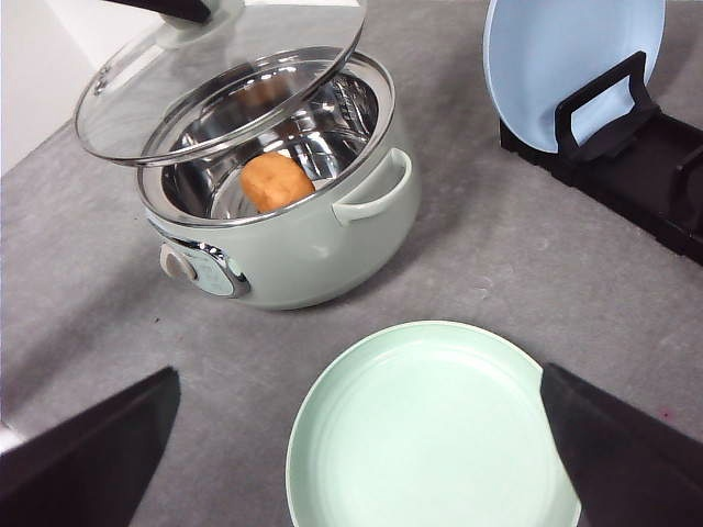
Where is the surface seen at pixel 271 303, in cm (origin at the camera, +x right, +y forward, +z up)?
(-7.8, 43.6, -3.7)

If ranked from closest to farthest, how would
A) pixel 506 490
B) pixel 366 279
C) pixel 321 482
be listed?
1. pixel 506 490
2. pixel 321 482
3. pixel 366 279

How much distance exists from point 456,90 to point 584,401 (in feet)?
1.903

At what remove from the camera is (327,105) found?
1.638ft

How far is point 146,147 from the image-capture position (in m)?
0.440

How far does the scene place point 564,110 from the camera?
0.446m

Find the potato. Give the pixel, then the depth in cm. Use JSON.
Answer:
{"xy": [277, 181], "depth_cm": 44.8}

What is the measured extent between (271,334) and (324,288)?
8.1cm

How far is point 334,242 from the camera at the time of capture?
15.43 inches

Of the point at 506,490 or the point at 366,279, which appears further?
the point at 366,279

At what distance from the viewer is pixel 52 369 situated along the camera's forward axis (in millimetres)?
512

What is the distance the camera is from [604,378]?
36.4 centimetres

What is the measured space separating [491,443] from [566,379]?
263 mm

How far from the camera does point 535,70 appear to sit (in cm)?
46.5

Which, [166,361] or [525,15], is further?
[166,361]

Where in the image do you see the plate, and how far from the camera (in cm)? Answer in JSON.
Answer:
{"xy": [428, 434], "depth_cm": 36.4}

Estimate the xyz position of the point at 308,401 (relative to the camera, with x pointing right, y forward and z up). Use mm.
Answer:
(-41, 383, -107)

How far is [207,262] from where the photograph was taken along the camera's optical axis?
1.312 ft

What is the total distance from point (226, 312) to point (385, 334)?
18.0cm
